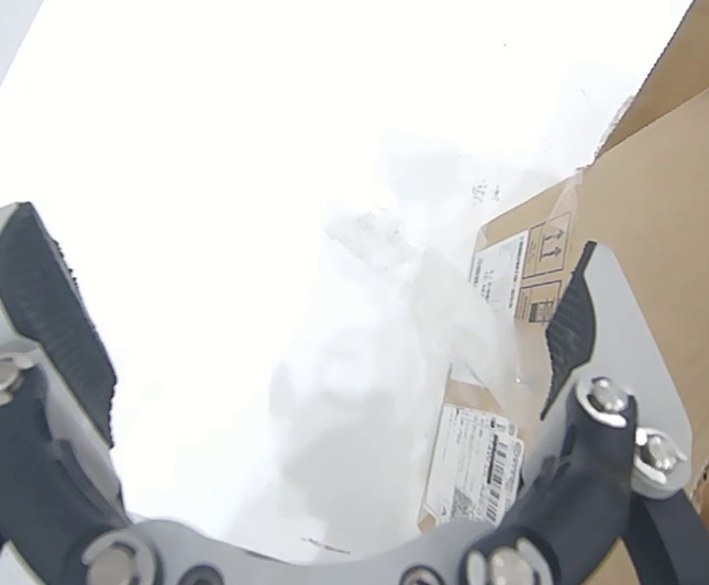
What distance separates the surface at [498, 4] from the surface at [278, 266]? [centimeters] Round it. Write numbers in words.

Thirty-one centimetres.

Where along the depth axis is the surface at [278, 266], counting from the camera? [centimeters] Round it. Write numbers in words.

Forty-one centimetres.

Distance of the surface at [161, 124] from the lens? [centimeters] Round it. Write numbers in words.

Forty centimetres.

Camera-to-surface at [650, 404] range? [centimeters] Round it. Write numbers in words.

Ten centimetres.

